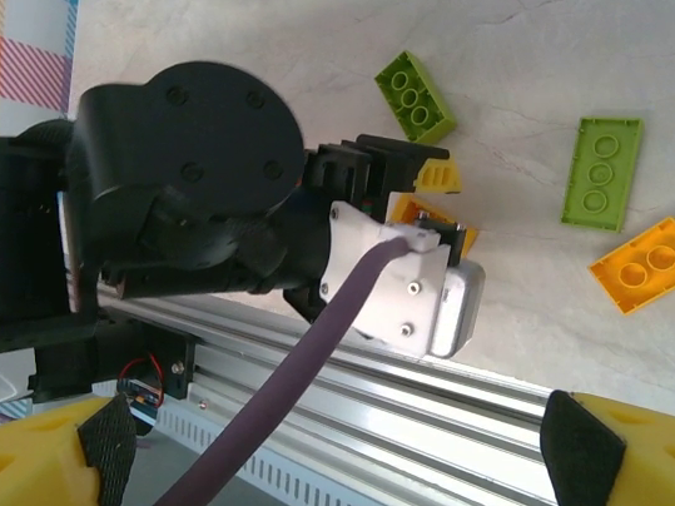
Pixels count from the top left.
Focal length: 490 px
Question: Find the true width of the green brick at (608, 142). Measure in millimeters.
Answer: 32 millimeters wide.

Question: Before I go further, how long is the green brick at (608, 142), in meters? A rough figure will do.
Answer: My estimate is 0.06 meters.

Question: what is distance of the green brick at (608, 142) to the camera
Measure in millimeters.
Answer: The depth is 279 millimeters.

